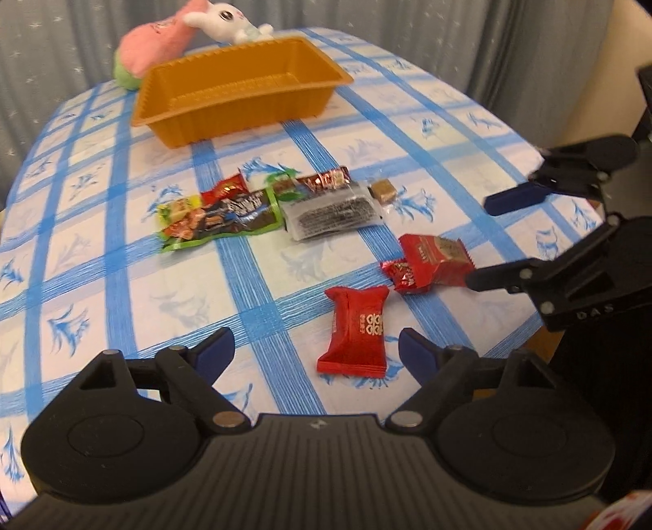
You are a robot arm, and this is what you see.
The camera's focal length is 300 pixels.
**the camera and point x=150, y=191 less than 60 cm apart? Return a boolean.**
true

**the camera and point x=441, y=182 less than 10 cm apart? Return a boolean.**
false

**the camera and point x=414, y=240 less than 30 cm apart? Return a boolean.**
true

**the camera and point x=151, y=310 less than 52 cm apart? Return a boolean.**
true

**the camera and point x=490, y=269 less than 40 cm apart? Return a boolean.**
true

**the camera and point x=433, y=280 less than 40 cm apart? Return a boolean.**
true

